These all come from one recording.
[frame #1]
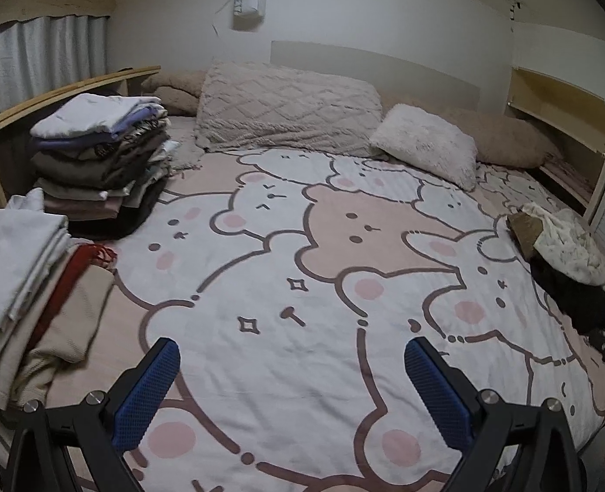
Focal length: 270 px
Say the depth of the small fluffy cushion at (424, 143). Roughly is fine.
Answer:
765 mm
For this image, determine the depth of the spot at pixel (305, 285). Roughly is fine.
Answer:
388 mm
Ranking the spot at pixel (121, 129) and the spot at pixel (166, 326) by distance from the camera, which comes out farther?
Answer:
the spot at pixel (121, 129)
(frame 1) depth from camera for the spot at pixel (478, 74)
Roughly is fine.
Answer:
1032 mm
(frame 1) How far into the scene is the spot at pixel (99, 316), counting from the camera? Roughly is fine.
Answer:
281 mm
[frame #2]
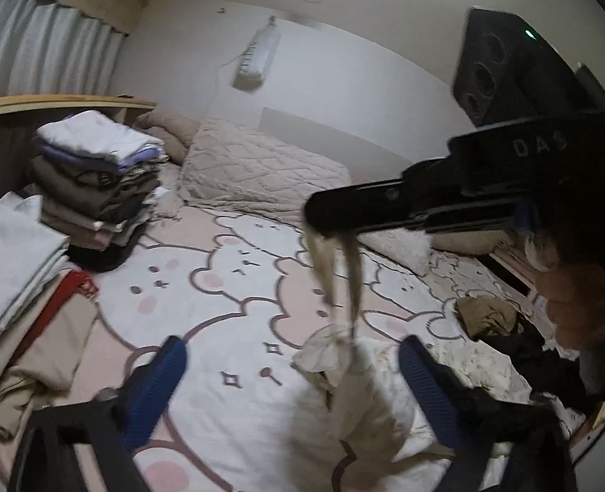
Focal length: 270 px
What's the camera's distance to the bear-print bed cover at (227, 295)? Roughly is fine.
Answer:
500 mm
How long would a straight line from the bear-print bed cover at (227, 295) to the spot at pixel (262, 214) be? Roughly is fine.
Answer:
493 mm
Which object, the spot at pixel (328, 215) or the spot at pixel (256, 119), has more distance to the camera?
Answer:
the spot at pixel (256, 119)
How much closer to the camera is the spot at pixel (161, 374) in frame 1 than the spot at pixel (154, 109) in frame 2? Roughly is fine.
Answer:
998 mm
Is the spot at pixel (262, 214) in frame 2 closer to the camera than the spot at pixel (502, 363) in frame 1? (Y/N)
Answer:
N
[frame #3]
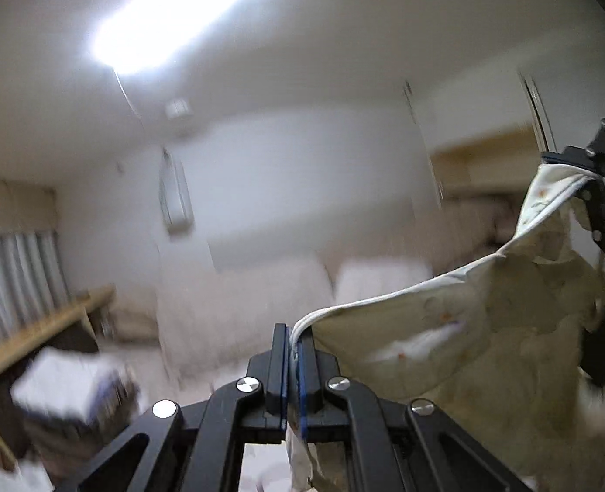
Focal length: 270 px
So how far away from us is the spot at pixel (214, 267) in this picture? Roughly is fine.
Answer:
1255 mm
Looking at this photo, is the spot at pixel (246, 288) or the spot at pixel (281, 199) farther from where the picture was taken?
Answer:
the spot at pixel (281, 199)
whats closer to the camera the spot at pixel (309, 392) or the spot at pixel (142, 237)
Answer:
the spot at pixel (309, 392)
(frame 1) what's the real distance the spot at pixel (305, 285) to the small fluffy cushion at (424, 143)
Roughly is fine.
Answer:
674 mm
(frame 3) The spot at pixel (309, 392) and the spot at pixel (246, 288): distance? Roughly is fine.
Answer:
951 mm
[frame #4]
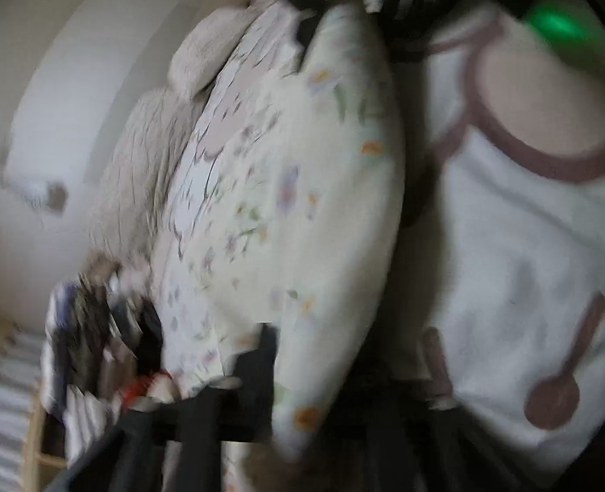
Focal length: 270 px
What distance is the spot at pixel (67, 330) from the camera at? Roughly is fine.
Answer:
319 mm
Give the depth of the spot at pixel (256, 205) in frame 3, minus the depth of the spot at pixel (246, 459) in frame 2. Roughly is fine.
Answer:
1070 mm
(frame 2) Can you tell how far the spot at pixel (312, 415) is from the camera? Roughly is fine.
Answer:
305 mm
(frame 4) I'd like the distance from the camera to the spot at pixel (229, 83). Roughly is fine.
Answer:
507 mm
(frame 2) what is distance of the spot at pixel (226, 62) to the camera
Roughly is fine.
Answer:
1070 mm
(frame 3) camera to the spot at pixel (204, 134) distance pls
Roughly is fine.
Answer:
1208 mm
